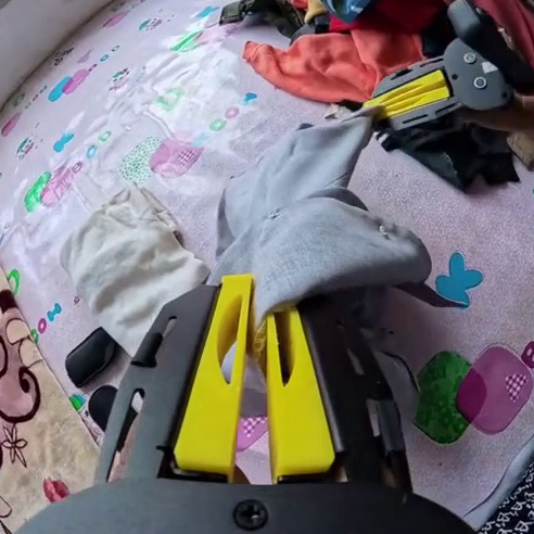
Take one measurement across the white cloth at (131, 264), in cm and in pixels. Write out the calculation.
Physical size ~ 24.3 cm
Endpoints: (88, 306), (174, 224)
Size in pixels = sqrt((174 - 88)**2 + (306 - 224)**2) = 119 px
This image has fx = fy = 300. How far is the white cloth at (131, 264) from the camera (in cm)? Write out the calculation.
Depth = focal length * physical size / size in pixels = 300 * 24.3 / 119 = 61.3 cm
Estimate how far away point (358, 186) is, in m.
0.554
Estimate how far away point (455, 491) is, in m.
0.363
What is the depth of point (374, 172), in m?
0.554
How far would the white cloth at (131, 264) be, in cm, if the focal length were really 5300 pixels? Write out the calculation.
Depth = focal length * physical size / size in pixels = 5300 * 24.3 / 119 = 1082.3 cm
